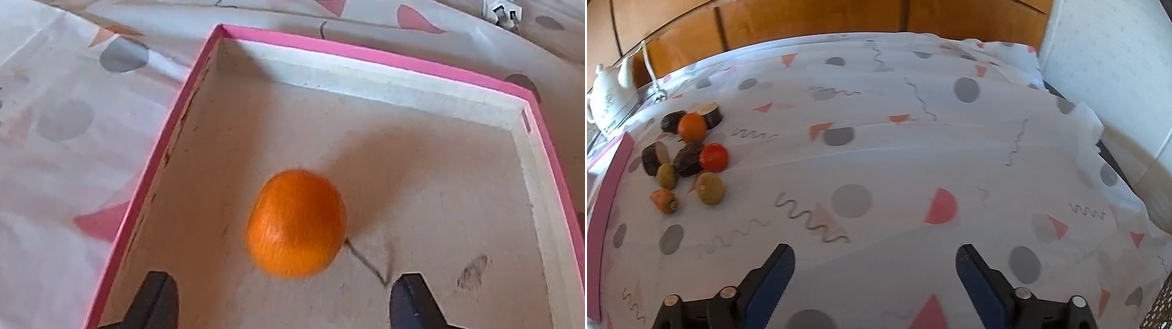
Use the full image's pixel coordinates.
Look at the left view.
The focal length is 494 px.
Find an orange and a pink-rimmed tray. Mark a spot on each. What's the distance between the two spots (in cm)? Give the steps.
Orange: at (296, 225), depth: about 16.7 cm
Pink-rimmed tray: at (562, 208), depth: about 20.7 cm
Offset in the image plane: about 12.8 cm
Depth offset = 20.7 - 16.7 = 4.0 cm
Distance = sqrt(offset in the image plane^2 + depth offset^2) = sqrt(12.8^2 + 4.0^2) = 13.4 cm
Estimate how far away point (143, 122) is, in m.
0.250
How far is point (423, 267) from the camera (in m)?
0.205
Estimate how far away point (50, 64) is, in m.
0.271
